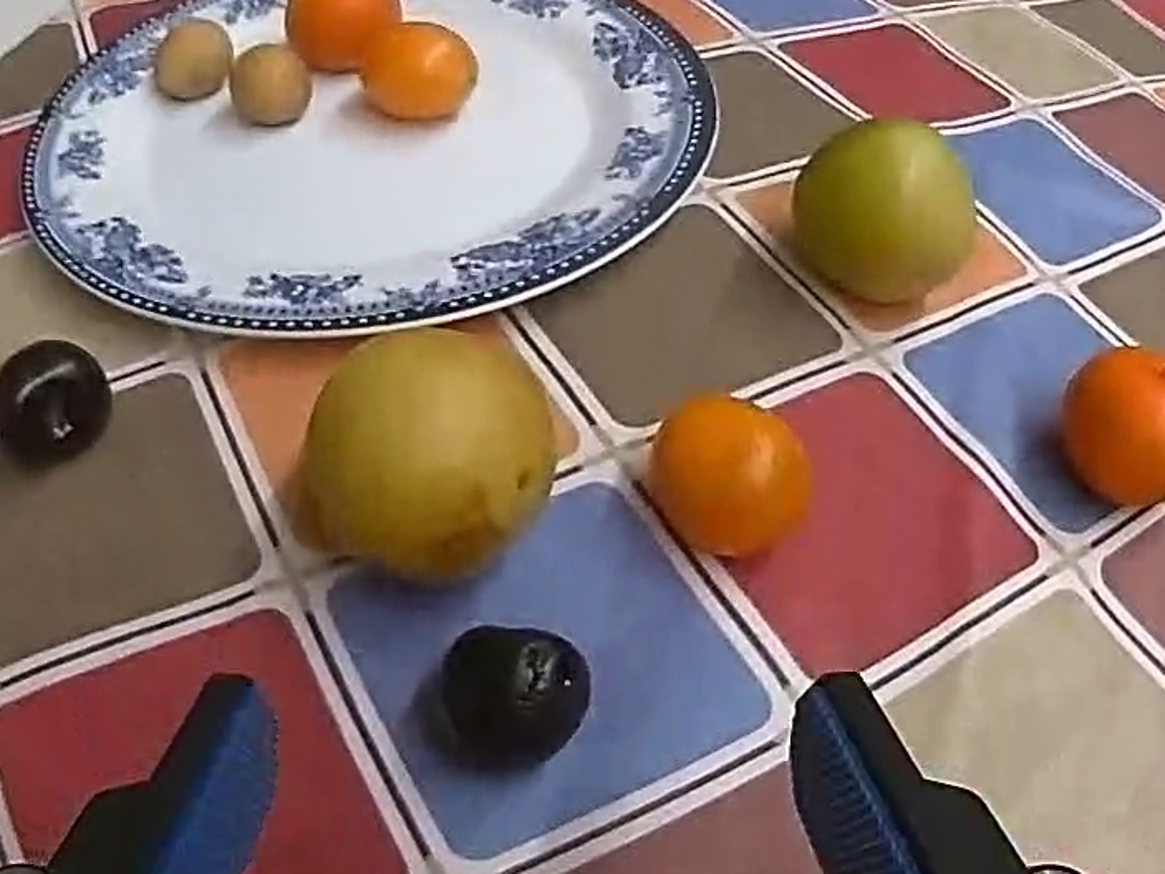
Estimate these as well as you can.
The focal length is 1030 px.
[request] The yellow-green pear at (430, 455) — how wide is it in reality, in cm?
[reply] 4.6
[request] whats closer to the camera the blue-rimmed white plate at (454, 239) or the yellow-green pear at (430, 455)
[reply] yellow-green pear
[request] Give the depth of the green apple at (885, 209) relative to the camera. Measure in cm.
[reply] 23.6
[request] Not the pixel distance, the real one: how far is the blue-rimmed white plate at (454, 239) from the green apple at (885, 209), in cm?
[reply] 11.3
